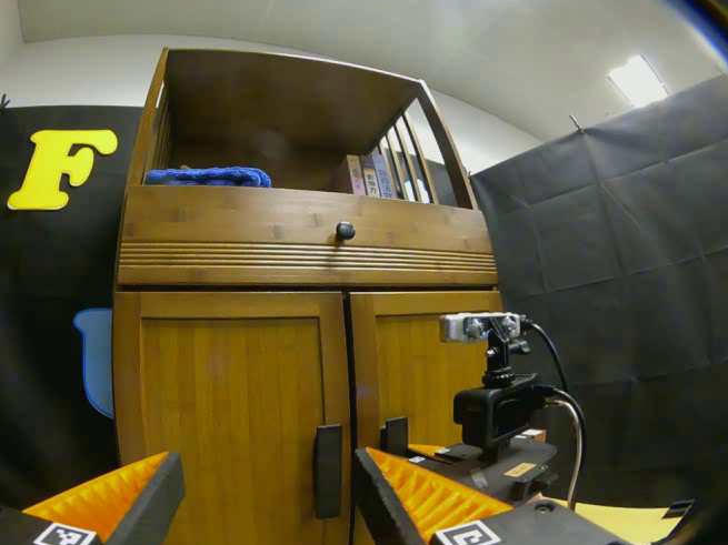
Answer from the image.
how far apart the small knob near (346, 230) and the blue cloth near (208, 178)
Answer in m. 0.224
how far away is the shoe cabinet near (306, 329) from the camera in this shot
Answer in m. 0.418
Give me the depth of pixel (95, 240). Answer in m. 0.697
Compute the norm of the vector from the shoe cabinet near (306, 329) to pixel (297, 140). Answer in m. 0.725
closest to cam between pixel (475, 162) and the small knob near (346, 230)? small knob near (346, 230)
